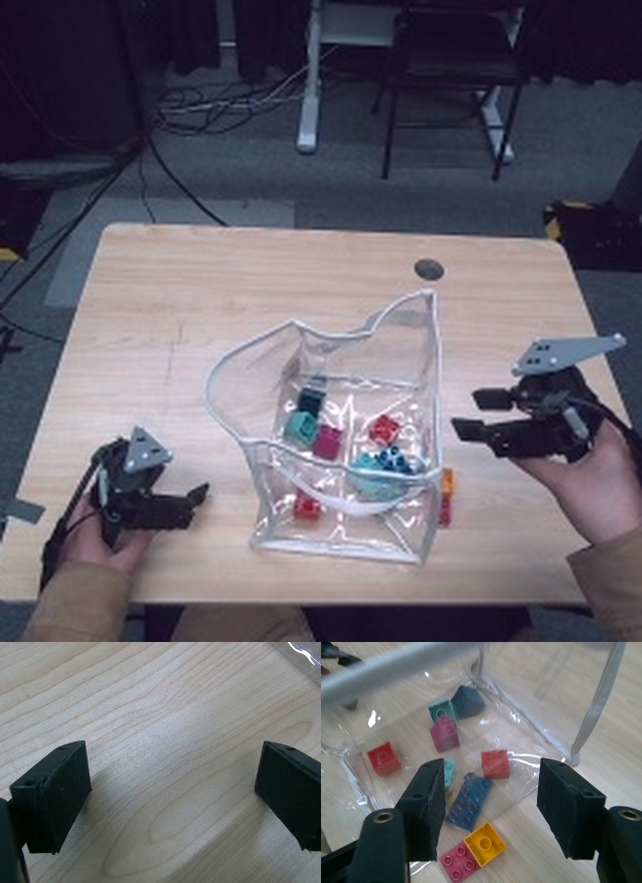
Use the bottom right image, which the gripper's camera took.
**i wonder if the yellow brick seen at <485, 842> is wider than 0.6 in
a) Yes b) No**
a) Yes

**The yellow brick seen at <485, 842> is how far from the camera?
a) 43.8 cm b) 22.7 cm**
b) 22.7 cm

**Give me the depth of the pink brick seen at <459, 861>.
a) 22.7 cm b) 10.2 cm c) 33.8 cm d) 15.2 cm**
a) 22.7 cm

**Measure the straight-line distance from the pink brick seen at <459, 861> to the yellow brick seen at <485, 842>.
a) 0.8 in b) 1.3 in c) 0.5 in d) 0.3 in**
b) 1.3 in

